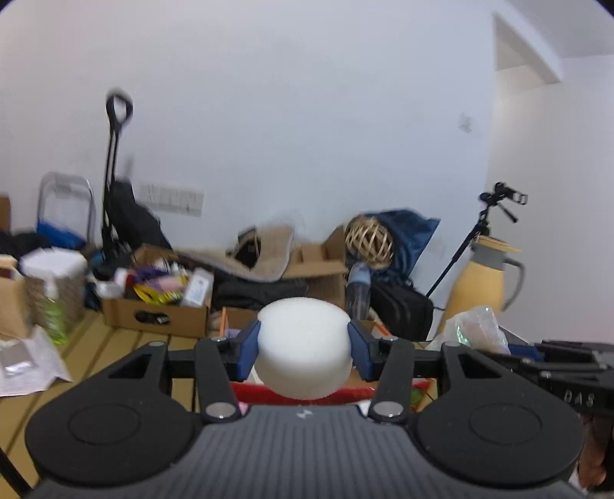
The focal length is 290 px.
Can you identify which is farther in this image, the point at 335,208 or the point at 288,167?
the point at 335,208

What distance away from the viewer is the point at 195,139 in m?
0.930

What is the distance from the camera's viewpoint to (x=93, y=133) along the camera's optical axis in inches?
31.47

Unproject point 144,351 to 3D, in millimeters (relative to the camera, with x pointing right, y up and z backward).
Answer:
(-56, -33, -85)

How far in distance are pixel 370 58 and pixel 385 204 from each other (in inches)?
25.81

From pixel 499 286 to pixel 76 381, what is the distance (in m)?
0.808

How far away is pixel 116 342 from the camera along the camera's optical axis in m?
0.409

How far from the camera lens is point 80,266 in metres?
0.408

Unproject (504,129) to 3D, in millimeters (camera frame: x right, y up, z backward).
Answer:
(1868, 1192, -2014)

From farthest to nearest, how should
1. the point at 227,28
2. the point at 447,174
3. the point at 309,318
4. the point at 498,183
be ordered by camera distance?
the point at 447,174
the point at 498,183
the point at 227,28
the point at 309,318

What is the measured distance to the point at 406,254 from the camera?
1020mm

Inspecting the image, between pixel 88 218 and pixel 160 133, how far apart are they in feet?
1.393

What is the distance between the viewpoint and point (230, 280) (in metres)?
0.652

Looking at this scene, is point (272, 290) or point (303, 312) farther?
point (272, 290)

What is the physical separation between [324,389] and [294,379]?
17 mm

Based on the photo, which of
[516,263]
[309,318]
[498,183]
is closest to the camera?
[309,318]

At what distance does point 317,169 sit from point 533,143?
2.105 meters

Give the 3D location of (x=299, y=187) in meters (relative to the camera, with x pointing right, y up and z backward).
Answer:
(-0.025, 0.267, -1.075)

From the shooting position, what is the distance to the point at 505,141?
2.008 m

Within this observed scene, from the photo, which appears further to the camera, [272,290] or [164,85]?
[164,85]

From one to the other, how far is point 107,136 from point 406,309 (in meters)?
1.171

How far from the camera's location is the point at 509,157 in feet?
6.485

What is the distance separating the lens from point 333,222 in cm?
114.5
